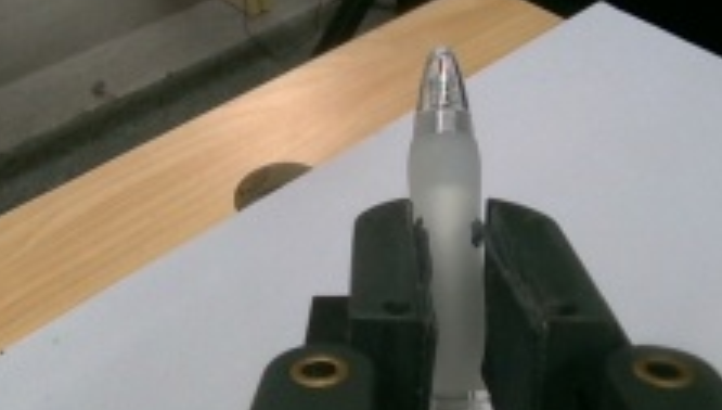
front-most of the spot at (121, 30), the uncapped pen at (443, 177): uncapped pen at (443, 177)
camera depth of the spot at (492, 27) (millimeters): 475
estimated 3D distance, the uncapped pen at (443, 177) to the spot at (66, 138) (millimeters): 1365
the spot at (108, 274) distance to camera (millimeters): 334
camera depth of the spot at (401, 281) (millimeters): 82
